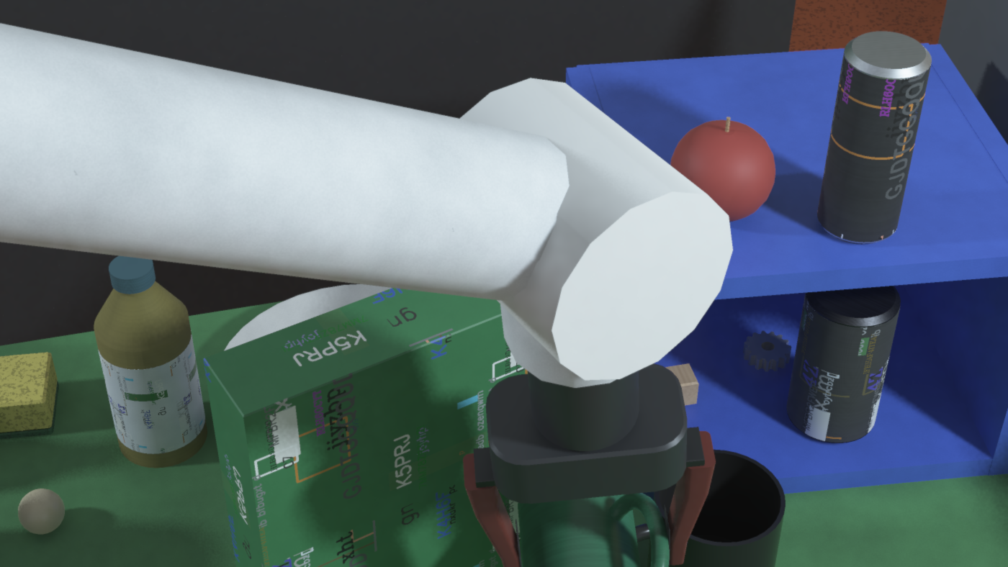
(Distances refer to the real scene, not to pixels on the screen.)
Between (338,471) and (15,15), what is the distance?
74.6cm

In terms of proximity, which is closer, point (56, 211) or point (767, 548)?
point (56, 211)

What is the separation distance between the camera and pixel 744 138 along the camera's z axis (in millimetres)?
1004

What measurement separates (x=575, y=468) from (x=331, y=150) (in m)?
0.28

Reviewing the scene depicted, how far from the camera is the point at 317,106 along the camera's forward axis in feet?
1.89

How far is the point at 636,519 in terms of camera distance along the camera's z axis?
3.645 feet

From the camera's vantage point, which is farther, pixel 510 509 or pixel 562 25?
pixel 562 25

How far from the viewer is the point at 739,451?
1.14 meters

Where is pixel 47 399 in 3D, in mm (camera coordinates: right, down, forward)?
(-342, 87, 1161)

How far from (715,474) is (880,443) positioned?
163 millimetres

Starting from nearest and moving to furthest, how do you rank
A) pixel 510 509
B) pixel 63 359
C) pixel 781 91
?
1. pixel 510 509
2. pixel 781 91
3. pixel 63 359

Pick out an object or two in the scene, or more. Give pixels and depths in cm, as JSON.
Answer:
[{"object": "ball", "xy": [41, 511], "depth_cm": 107.8}, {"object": "gear", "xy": [767, 351], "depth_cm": 121.0}]

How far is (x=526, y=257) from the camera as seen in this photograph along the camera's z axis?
634 mm

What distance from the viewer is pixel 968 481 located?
3.743 ft

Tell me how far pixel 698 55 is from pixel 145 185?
1.19m

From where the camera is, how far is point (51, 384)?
1.18 meters

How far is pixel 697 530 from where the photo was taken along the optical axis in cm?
109.2

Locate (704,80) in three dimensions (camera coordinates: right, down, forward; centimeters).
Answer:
(15.2, -15.4, 117.5)
